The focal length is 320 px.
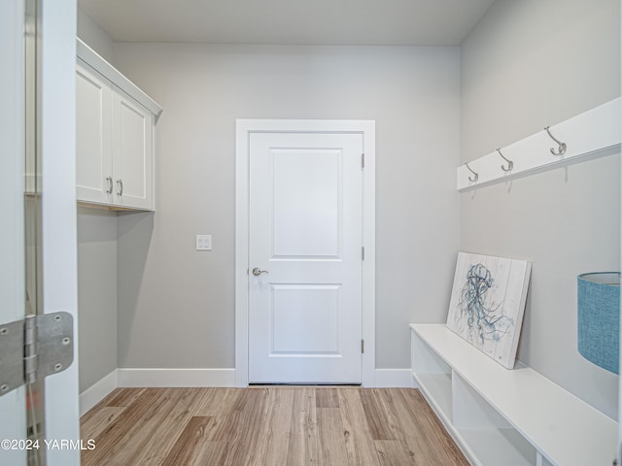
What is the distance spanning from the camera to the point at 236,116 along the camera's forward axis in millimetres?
2488

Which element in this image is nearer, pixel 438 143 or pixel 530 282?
pixel 530 282

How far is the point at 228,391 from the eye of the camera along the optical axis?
2.42 m

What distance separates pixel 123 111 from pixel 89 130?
371 mm

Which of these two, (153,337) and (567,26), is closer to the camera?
(567,26)

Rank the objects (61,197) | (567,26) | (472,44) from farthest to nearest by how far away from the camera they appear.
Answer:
(472,44)
(567,26)
(61,197)

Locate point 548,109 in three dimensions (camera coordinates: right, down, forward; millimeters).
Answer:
(1166, -608, 1588)

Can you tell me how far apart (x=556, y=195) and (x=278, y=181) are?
1723mm

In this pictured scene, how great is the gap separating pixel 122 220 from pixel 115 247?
0.21 meters

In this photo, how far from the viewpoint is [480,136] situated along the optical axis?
222 centimetres

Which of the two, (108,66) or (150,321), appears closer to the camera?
(108,66)

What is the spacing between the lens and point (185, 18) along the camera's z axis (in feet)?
7.19

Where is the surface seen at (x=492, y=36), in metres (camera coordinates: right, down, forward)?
(1.16, -1.26, 2.07)

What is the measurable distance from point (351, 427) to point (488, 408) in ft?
2.59

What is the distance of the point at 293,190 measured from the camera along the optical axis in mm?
2494

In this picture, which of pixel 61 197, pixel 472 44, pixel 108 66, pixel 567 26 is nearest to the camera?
pixel 61 197

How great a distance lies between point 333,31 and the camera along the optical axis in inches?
91.1

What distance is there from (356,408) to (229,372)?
98cm

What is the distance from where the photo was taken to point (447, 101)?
8.20 ft

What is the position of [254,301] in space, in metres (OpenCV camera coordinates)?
(-0.44, 0.53, 2.50)

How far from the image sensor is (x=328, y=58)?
248 cm

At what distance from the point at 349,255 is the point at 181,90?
1807 mm

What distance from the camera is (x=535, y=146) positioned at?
1.65m
